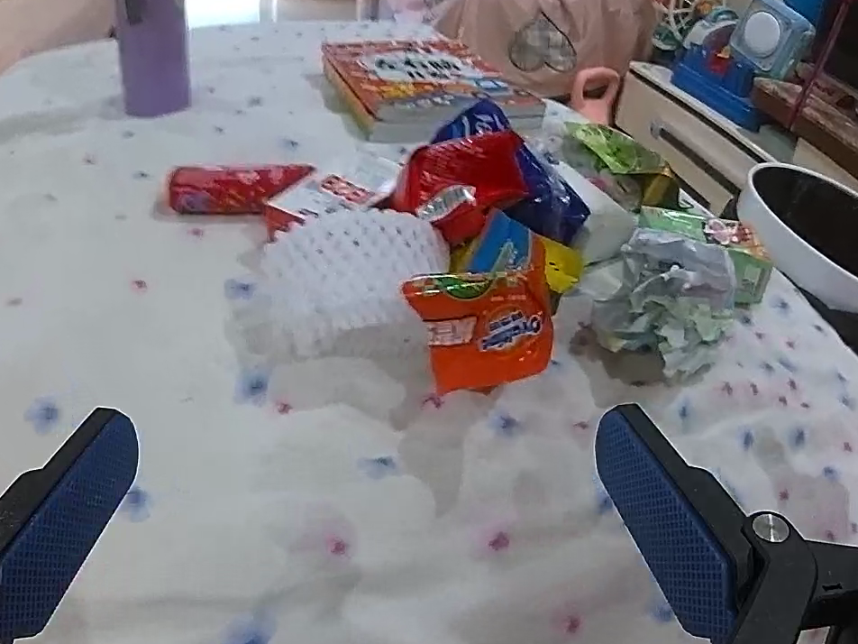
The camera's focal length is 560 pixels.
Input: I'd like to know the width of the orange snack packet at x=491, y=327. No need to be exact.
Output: 49mm
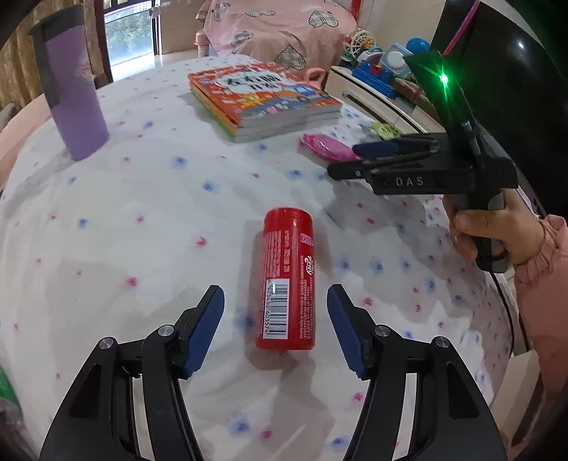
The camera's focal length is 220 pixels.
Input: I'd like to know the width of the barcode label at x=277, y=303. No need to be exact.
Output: 13mm
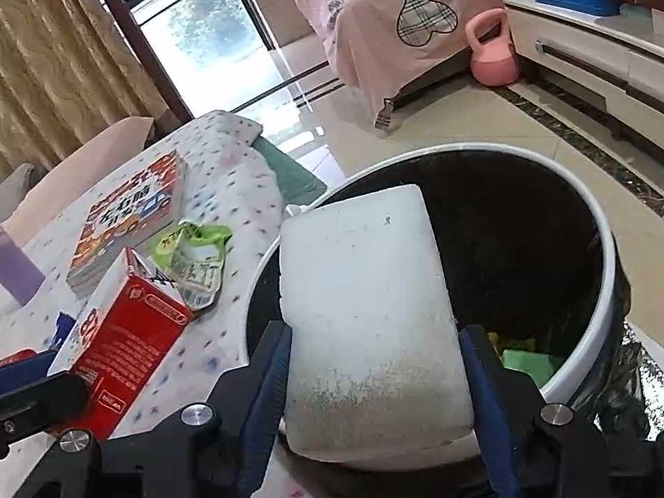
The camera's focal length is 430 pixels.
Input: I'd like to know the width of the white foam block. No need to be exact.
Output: 42mm
